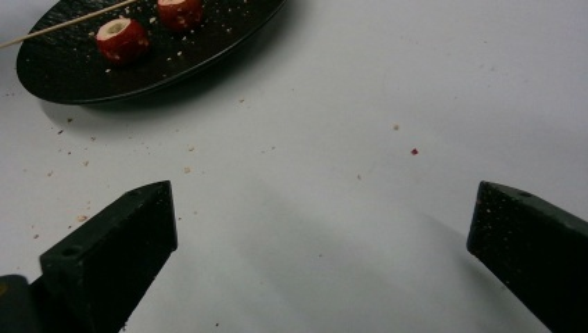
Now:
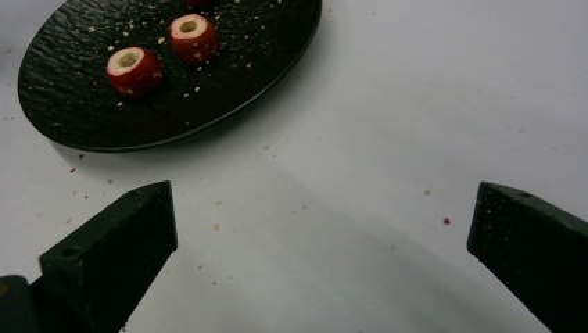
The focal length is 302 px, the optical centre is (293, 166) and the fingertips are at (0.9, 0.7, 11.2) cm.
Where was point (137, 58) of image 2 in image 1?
[124, 26]
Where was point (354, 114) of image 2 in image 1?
[328, 67]
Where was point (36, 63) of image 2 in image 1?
[37, 41]
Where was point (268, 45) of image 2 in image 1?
[247, 12]
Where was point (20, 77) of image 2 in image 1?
[20, 53]
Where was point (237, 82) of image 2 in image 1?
[216, 43]
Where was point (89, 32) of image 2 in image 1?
[88, 18]
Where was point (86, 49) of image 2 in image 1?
[84, 31]
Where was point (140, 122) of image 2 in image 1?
[123, 81]
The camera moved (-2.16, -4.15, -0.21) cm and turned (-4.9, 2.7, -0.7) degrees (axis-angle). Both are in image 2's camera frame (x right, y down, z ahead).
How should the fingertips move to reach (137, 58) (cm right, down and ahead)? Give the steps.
Same point in image 1: (124, 26)
Lens distortion: small
Corrected for the turn = (124, 26) rotated by (4.9, -2.7, 0.7) degrees = (98, -14)
Parallax in y = -14 - 58 = -72 px
Pixels from centre = -14 - 166 = -180 px
Depth = (focal length × move down - pixels from centre × move ahead) / parallax = (302 × (-4.15) - (-180) × (-0.21)) / (-72) = (-1253.3 - 37.8) / (-72) = -1291.1 / (-72) = 17.9 cm
Right of the camera = (x - centre x) × depth / focal length = (137 - 293) × 17.9 / 302 = -9.2 cm
Down from the camera = (y - centre y) × depth / focal length = (58 - 166) × 17.9 / 302 = -6.4 cm
Offset = (right, down, depth) - fingertips = (-9.2, -6.4, 17.9) - (0.9, 0.7, 11.2) = (-10.1, -7.1, 6.7) cm
Would the fingertips close on that exact spot? no
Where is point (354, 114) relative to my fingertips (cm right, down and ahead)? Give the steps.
Same point in image 1: (328, 67)
Lens distortion: small
Corrected for the turn = (328, 67) rotated by (4.9, -2.7, 0.7) degrees = (316, 38)
Parallax in y = 38 - 114 = -76 px
Pixels from centre = 38 - 166 = -128 px
Depth = (focal length × move down - pixels from centre × move ahead) / parallax = (302 × (-4.15) - (-128) × (-0.21)) / (-76) = (-1253.3 - 26.88) / (-76) = -1280.18 / (-76) = 16.8 cm
Right of the camera = (x - centre x) × depth / focal length = (354 - 293) × 16.8 / 302 = 3.4 cm
Down from the camera = (y - centre y) × depth / focal length = (114 - 166) × 16.8 / 302 = -2.9 cm
Offset = (right, down, depth) - fingertips = (3.4, -2.9, 16.8) - (0.9, 0.7, 11.2) = (2.5, -3.6, 5.6) cm
Would the fingertips close on that exact spot? no
